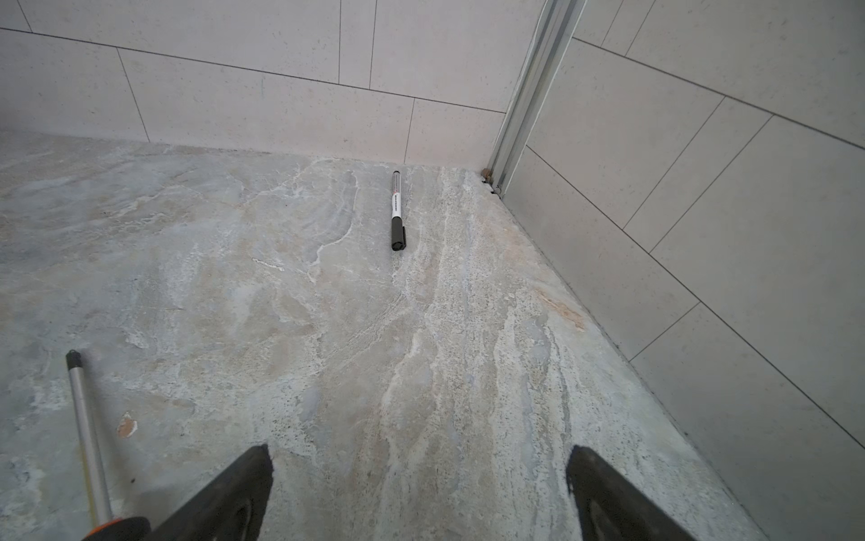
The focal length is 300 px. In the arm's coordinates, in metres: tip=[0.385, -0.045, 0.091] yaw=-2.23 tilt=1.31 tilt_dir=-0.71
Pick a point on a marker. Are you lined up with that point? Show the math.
Marker: pixel (398, 230)
Where the gripper would land if lowered straight down: (386, 526)
Error right in the picture ≈ -0.006 m (measured parallel to the ground, though from here the point appears right of the landing spot)
Error up in the picture ≈ 0.225 m
Picture right, in the arm's axes = (cos(yaw), sin(yaw)) = (cos(-2.23), sin(-2.23)) = (-0.612, -0.790)
Picture up, in the arm's axes = (-sin(yaw), cos(yaw)) = (0.790, -0.612)
Move = error right × picture right + error up × picture up = -0.006 × (-0.612, -0.790) + 0.225 × (0.790, -0.612) = (0.181, -0.133) m
Target = tip + move = (0.385, -0.045) + (0.181, -0.133) = (0.566, -0.178) m
Distance to move = √(0.181² + (-0.133)²) = 0.225 m
Lined up (within 0.02 m)? 0.225 ≥ 0.02, so no
